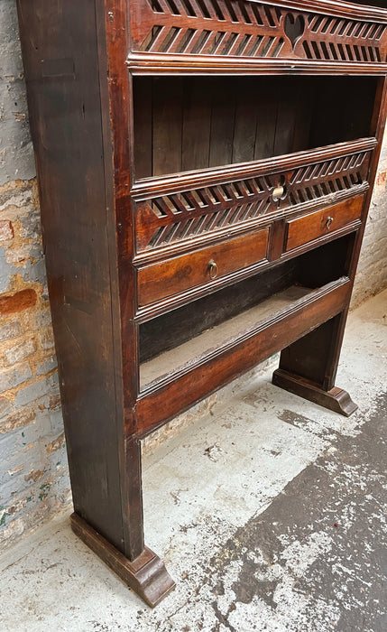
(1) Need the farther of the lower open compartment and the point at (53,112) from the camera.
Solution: The lower open compartment
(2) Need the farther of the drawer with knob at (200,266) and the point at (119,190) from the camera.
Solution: The drawer with knob at (200,266)
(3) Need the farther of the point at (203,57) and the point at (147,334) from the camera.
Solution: The point at (147,334)
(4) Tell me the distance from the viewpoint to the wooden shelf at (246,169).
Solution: Approx. 2.6 metres
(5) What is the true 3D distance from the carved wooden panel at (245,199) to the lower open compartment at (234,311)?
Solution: Approx. 0.8 metres
